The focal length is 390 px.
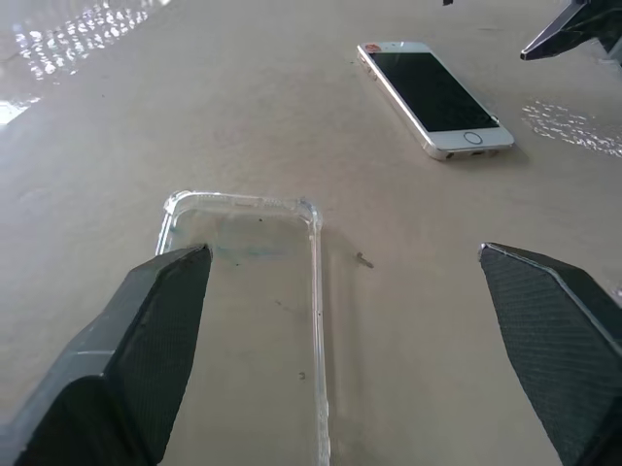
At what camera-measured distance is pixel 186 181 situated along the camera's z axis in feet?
0.567

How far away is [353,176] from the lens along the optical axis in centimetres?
18.9

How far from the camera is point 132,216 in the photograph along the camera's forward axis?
15.5cm

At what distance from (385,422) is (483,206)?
11.6 cm

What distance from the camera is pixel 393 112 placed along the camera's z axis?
23.6cm

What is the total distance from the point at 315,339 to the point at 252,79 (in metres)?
0.172

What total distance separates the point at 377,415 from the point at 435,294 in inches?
2.07

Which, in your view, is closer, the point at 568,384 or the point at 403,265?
the point at 568,384

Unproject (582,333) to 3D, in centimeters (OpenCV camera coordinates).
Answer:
(4.6, 1.7, 6.4)

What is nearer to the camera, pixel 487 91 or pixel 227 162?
pixel 227 162

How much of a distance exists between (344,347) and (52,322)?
96 mm

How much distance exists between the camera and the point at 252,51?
256 millimetres

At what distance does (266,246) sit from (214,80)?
129 millimetres

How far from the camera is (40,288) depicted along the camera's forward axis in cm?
13.0

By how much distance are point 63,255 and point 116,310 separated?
3.70 inches

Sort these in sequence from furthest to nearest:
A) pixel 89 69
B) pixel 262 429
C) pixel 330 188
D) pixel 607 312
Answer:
pixel 89 69, pixel 330 188, pixel 262 429, pixel 607 312

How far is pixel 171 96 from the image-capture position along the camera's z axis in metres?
0.213

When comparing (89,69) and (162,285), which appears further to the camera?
(89,69)

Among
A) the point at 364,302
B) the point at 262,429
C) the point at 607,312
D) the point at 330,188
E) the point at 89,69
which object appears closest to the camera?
the point at 607,312

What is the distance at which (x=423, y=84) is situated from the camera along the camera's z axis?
24.7 cm

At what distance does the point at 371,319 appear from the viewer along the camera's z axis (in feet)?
0.454

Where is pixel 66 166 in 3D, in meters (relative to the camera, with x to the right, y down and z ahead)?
(-0.108, -0.030, 0.169)

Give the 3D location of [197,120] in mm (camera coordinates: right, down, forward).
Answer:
(-59, -60, 201)
